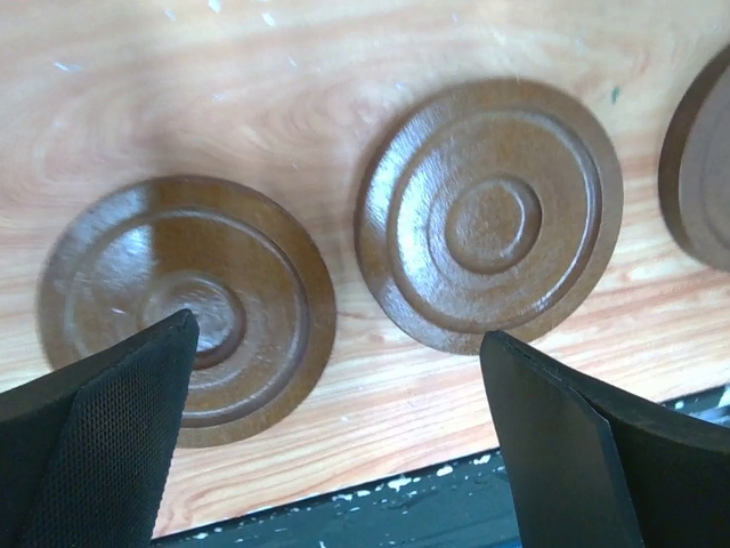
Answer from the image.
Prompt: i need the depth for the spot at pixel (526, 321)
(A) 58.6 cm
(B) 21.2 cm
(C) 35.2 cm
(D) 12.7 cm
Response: (B) 21.2 cm

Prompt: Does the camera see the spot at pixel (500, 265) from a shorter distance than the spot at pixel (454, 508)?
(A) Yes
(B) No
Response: (A) Yes

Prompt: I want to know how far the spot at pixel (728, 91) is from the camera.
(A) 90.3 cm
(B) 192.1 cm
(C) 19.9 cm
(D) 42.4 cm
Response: (C) 19.9 cm

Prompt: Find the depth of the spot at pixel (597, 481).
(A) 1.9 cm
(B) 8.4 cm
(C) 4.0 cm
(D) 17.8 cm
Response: (B) 8.4 cm

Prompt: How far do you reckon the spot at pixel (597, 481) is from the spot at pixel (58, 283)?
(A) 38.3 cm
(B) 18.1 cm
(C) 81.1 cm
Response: (B) 18.1 cm

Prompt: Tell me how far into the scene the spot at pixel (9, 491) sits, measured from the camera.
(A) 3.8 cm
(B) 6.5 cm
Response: (B) 6.5 cm

